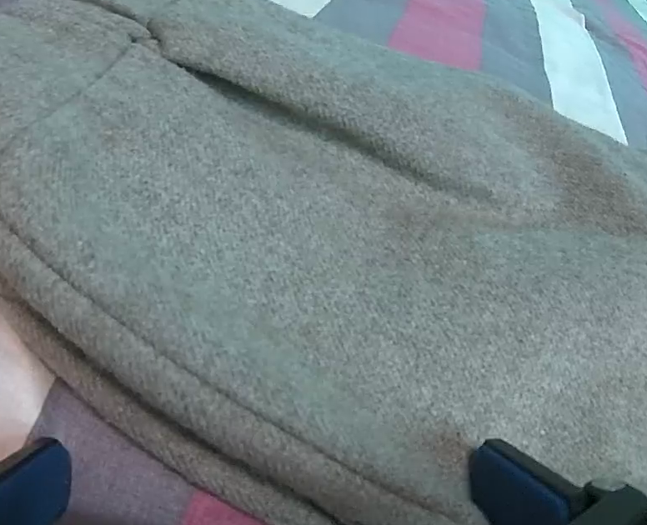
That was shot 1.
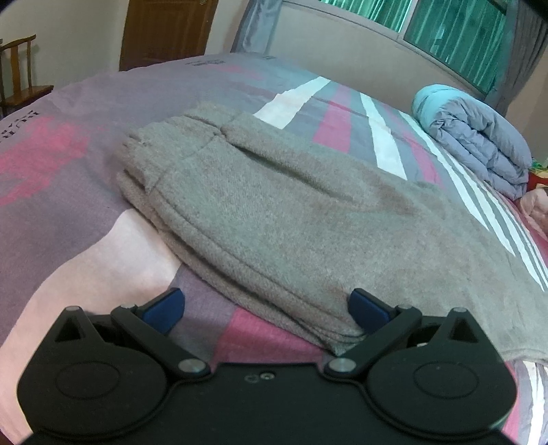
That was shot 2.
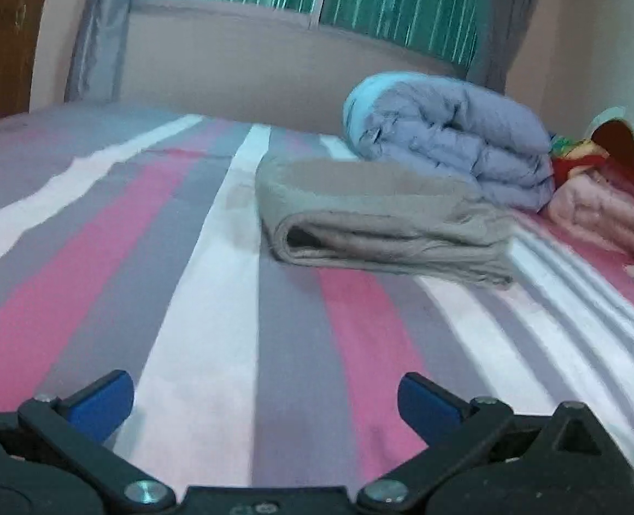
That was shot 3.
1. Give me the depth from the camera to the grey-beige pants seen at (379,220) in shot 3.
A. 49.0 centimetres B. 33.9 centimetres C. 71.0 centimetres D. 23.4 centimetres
B. 33.9 centimetres
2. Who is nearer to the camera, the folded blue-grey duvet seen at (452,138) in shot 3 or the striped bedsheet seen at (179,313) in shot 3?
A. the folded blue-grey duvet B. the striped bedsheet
B. the striped bedsheet
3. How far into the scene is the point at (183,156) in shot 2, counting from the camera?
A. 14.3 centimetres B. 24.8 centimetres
A. 14.3 centimetres
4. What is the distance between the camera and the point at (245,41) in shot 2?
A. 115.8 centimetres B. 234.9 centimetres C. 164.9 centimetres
A. 115.8 centimetres
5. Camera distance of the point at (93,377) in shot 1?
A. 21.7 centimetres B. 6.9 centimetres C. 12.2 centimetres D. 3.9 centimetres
C. 12.2 centimetres
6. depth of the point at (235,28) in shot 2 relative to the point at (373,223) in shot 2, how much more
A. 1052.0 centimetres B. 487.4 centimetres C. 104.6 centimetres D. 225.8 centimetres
C. 104.6 centimetres
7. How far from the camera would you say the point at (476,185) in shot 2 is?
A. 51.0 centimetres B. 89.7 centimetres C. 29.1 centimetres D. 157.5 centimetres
A. 51.0 centimetres
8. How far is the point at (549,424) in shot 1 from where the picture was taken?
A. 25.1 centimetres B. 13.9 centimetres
B. 13.9 centimetres
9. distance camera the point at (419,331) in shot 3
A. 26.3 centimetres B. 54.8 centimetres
A. 26.3 centimetres
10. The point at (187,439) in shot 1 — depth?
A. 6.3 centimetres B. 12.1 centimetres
B. 12.1 centimetres
